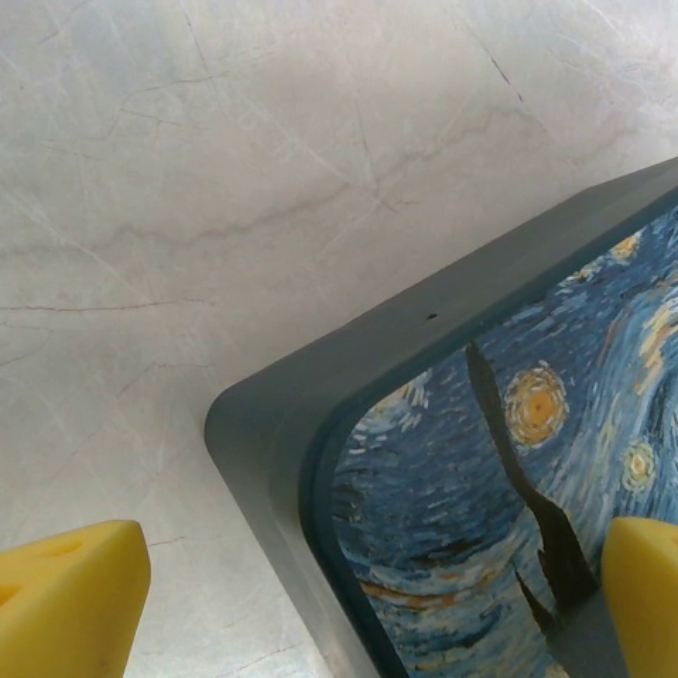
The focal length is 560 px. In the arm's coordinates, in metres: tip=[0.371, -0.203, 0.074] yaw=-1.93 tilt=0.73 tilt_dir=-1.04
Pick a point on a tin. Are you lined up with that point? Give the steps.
Tin: at (351, 383)
Going straight down, the gripper lands at: (373, 550)
Error right in the picture: about -0.011 m
Error up in the picture: about 0.027 m
Picture right, in the arm's axes = (cos(yaw), sin(yaw)) = (cos(-1.93), sin(-1.93)) = (-0.352, -0.936)
Picture up, in the arm's axes = (-sin(yaw), cos(yaw)) = (0.936, -0.352)
Move = error right * picture right + error up * picture up = -0.011 * (-0.352, -0.936) + 0.027 * (0.936, -0.352) = (0.029, 0.001) m
New position = tip + move = (0.371, -0.203) + (0.029, 0.001) = (0.400, -0.202) m
Distance to move = sqrt(0.029^2 + 0.001^2) = 0.029 m
Lined up (within 0.02 m)? 0.029 >= 0.02, so no
